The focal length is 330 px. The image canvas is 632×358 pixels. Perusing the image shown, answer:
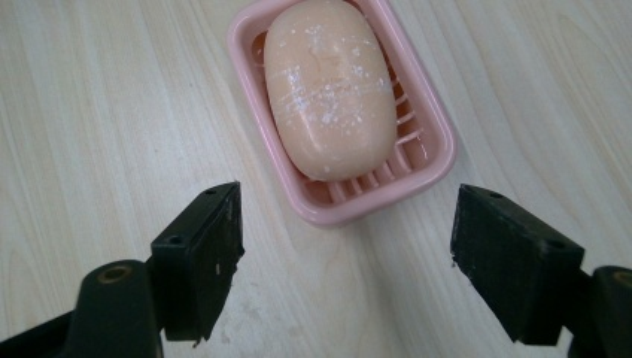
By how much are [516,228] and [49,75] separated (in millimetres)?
271

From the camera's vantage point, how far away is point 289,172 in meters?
0.15

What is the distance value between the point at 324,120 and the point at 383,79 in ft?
0.11

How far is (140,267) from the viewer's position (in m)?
0.07

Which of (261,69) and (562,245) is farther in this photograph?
(261,69)

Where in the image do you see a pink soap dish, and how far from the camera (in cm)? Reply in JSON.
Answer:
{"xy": [435, 140], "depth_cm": 15.3}

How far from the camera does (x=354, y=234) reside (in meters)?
0.18

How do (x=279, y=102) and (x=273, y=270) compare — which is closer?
(x=279, y=102)

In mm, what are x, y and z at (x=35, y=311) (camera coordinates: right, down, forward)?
(-165, 78, 190)

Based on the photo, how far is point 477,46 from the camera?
0.614ft

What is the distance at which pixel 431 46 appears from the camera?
0.623ft

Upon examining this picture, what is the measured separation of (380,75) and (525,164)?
9.8 centimetres

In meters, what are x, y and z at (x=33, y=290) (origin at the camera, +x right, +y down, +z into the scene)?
(-0.168, 0.066, 0.191)

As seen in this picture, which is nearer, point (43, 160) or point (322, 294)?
point (322, 294)

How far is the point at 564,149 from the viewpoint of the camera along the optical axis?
175mm

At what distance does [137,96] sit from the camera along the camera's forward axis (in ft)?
0.67

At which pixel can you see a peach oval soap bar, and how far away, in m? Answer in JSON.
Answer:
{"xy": [331, 90], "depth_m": 0.145}

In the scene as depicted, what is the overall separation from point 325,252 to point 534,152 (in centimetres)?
12.7

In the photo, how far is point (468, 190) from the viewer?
0.299 feet
